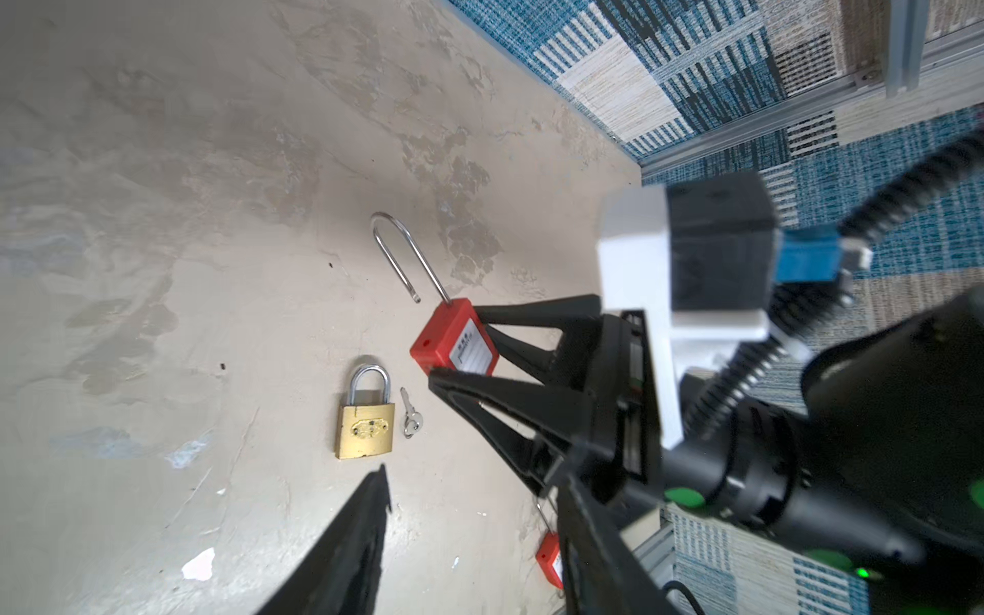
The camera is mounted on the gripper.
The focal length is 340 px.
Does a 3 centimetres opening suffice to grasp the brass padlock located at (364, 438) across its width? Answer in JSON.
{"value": false}
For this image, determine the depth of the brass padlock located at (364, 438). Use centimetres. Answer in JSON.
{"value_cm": 29.0}
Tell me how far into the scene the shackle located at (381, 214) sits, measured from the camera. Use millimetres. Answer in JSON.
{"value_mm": 337}
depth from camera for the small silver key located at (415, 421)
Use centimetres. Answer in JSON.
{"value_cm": 34.0}
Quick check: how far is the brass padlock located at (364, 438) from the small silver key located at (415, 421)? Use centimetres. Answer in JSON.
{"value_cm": 6.1}
